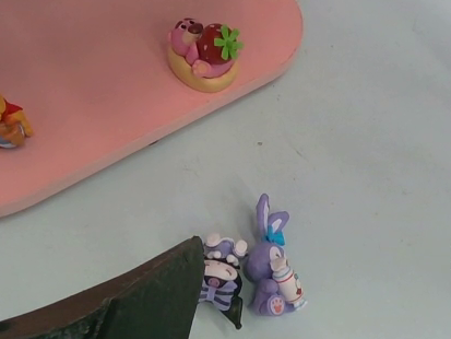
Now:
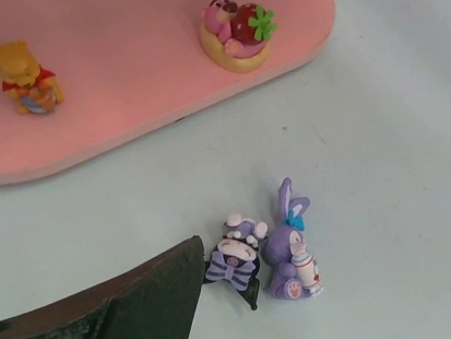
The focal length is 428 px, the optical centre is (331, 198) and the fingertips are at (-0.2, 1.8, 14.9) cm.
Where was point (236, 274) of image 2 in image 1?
[218, 295]
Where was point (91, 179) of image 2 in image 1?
[66, 210]
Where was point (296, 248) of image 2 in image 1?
[277, 264]
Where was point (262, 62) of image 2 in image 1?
[232, 81]
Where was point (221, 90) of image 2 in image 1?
[192, 111]
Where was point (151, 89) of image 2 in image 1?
[122, 115]
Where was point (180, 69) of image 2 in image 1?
[150, 93]
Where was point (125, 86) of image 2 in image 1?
[95, 115]
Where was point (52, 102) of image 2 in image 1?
[22, 136]
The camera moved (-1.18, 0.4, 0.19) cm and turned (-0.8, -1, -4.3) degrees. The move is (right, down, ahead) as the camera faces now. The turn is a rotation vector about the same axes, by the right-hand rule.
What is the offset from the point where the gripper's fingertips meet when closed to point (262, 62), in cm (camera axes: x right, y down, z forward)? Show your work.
Match in image 1: (232, 81)
Lens distortion: small
Without the rotation = (232, 81) rotated by (0.8, 1, 4.3) degrees = (249, 68)
Disparity in x = 249 - 262 = -13 px
Pixels from centre = 249 - 331 = -82 px
Depth = (focal length * move right - pixels from centre * move ahead) / disparity = (428 * (-1.18) - (-82) * 0.19) / (-13) = (-505.04 - (-15.58)) / (-13) = -489.46 / (-13) = 37.7 cm
Right of the camera = (x - centre x) * depth / focal length = (262 - 331) * 37.7 / 428 = -6.1 cm
Down from the camera = (y - centre y) * depth / focal length = (62 - 198) * 37.7 / 428 = -12.0 cm
From the fingertips = (right, down, depth) - fingertips = (-6.1, -12.0, 37.7) - (-0.2, 1.8, 14.9) = (-5.9, -13.8, 22.8) cm
Between the fingers? no
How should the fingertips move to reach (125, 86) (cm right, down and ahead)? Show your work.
Match in image 1: (95, 115)
Lens distortion: small
Without the rotation = (95, 115) rotated by (0.8, 1, 4.3) degrees = (111, 92)
Disparity in x = 111 - 125 = -14 px
Pixels from centre = 111 - 331 = -220 px
Depth = (focal length * move right - pixels from centre * move ahead) / disparity = (428 * (-1.18) - (-220) * 0.19) / (-14) = (-505.04 - (-41.8)) / (-14) = -463.24 / (-14) = 33.1 cm
Right of the camera: about -16.1 cm
Down from the camera: about -8.7 cm
From the fingertips = (right, down, depth) - fingertips = (-16.1, -8.7, 33.1) - (-0.2, 1.8, 14.9) = (-15.9, -10.5, 18.2) cm
Between the fingers? no
